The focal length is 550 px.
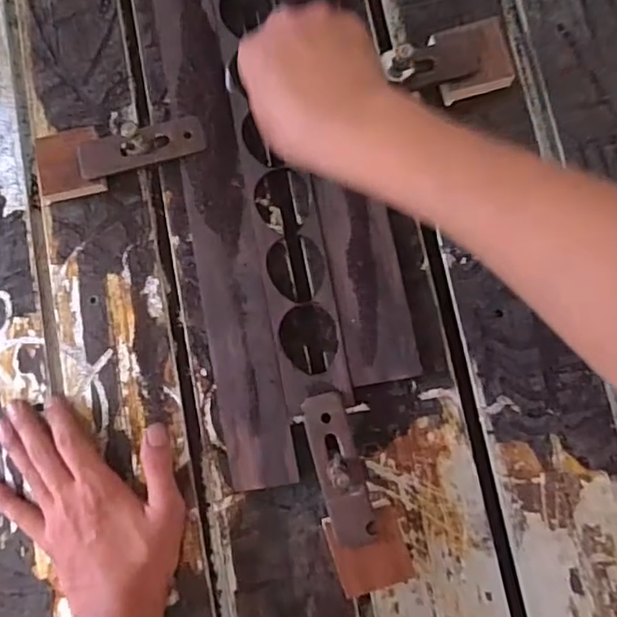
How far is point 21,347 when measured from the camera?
416 mm

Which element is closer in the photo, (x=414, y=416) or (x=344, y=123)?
(x=344, y=123)

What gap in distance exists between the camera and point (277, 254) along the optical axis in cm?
42.2

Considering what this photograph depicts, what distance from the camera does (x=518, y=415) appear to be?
1.364ft

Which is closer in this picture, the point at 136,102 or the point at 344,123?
the point at 344,123

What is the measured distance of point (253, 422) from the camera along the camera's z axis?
15.88 inches

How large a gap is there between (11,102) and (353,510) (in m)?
0.417

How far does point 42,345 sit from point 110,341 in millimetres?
56

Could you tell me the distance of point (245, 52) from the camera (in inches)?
12.83

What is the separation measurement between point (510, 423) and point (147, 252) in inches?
11.55

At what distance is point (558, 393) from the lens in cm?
41.6

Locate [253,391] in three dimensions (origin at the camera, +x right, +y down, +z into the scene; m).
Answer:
(-0.041, 0.059, 0.403)

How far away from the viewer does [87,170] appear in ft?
1.321

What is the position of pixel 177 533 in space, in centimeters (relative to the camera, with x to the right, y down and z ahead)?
(-9.1, 15.4, 38.5)

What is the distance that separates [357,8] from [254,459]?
1.166ft

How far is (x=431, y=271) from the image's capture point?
424 millimetres

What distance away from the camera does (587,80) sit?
428 mm

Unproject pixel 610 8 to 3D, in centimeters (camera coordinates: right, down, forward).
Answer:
(22.4, -22.6, 43.1)

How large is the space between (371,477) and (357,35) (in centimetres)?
29.4

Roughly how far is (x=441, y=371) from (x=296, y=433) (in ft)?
0.374
